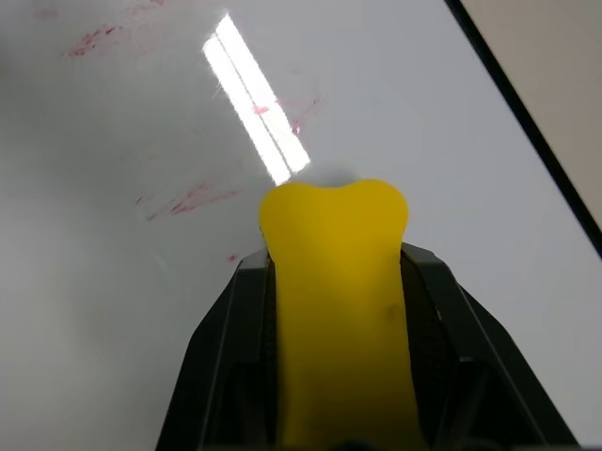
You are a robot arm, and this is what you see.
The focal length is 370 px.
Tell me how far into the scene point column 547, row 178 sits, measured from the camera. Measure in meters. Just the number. 0.120
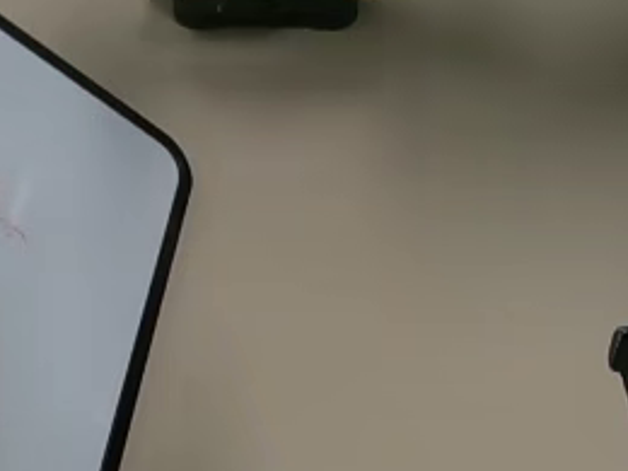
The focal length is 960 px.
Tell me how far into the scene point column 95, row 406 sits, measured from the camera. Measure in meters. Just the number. 0.226
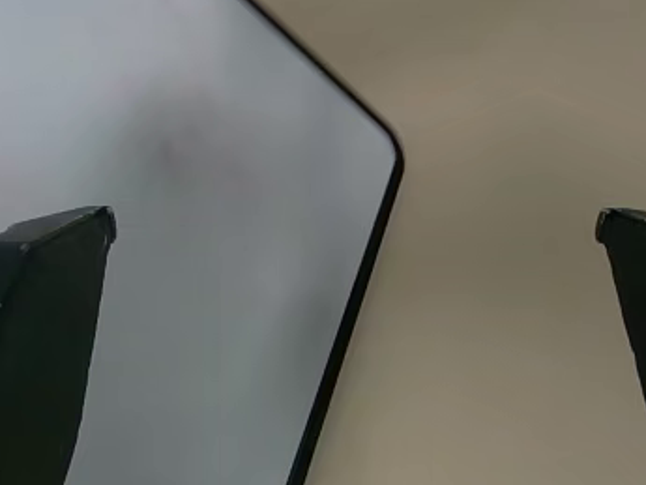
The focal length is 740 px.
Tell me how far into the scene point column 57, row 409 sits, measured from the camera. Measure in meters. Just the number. 0.081
